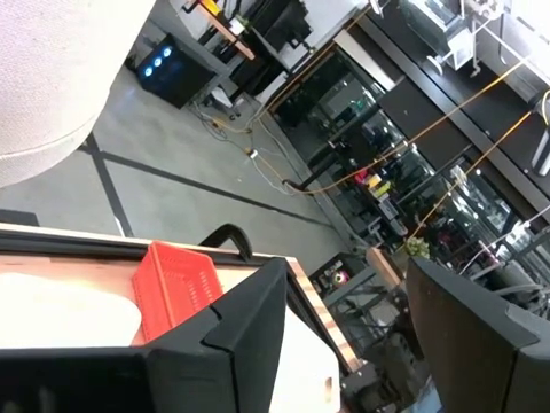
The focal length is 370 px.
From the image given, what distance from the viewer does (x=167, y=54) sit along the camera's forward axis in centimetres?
312.1

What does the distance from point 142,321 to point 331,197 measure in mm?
4209

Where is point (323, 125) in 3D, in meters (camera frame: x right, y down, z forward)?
(0.623, -1.019, 4.665)

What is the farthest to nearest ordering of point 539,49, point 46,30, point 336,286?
point 539,49, point 336,286, point 46,30

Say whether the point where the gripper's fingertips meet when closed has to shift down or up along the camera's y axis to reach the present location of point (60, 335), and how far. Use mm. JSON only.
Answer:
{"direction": "down", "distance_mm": 116}

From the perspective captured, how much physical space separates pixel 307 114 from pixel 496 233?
8.703ft

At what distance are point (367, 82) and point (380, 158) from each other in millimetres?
982

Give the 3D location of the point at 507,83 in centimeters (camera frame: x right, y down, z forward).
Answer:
(258.9, -137.9, 389.5)

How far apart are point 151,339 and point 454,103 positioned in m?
4.44

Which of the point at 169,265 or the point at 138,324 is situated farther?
the point at 169,265

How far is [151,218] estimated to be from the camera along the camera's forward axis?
215.6cm

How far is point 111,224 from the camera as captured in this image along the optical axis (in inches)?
74.60

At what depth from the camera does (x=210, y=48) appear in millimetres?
3654

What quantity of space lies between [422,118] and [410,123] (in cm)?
13.8

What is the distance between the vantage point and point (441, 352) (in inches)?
3.13

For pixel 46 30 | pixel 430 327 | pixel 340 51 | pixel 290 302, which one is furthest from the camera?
pixel 340 51

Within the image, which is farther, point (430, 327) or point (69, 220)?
point (69, 220)

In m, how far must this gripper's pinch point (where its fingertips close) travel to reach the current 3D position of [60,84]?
0.11

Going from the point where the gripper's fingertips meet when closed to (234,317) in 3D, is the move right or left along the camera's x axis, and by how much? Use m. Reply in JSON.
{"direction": "left", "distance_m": 0.028}

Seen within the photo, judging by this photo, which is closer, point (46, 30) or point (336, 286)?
point (46, 30)

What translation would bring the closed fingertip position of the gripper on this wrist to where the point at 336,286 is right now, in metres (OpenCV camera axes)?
(0.439, 0.573, 2.623)

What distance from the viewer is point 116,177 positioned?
2.18 metres

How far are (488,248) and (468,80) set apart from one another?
1916mm

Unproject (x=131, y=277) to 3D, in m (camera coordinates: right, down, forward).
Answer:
(-0.202, 0.100, 0.546)

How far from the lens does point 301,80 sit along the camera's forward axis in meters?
4.84

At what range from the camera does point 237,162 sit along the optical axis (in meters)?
3.82

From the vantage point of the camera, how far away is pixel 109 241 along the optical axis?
0.54 metres
